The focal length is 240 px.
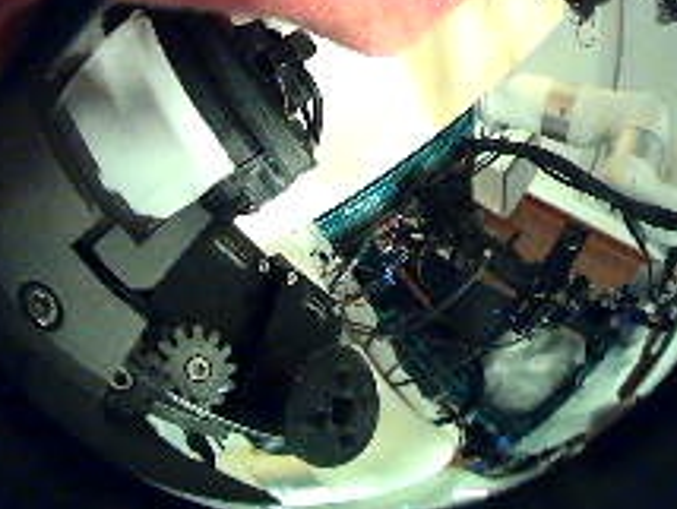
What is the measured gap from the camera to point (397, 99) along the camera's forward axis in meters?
0.202

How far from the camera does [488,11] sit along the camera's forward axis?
16.2 centimetres

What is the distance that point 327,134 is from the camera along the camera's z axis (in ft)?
0.652

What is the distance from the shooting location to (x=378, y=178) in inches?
13.59

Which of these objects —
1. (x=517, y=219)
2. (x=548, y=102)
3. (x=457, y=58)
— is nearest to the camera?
(x=457, y=58)

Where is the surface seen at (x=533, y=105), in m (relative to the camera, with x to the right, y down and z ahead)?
(0.303, -0.168, 0.259)

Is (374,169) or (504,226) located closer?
(374,169)

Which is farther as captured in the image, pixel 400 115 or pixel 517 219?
pixel 517 219

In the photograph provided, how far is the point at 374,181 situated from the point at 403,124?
4.78 inches

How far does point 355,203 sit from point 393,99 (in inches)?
6.89

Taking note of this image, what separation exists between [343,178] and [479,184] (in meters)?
1.209

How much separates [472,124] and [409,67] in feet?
0.815

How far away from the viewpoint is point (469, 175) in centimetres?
44.5

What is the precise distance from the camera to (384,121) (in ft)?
0.709

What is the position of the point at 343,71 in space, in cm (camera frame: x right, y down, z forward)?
(0.5, -14.4, 15.7)

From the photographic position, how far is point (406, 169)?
355 millimetres

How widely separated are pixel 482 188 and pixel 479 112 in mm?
984

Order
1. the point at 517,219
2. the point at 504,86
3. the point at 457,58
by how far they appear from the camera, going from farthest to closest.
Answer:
the point at 517,219, the point at 504,86, the point at 457,58

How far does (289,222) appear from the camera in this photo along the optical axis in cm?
26.2

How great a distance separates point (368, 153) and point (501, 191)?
1.121 meters

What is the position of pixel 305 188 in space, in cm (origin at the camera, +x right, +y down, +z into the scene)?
(-3.2, -6.2, 23.6)

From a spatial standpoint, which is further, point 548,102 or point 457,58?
point 548,102

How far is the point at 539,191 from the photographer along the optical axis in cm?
125.2
